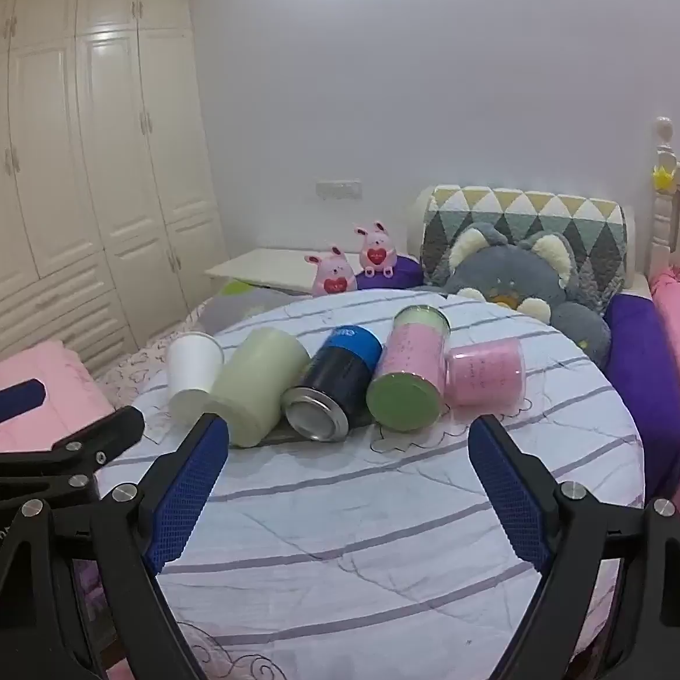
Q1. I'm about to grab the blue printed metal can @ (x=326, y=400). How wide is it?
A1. The blue printed metal can @ (x=326, y=400) is roughly 63 millimetres across.

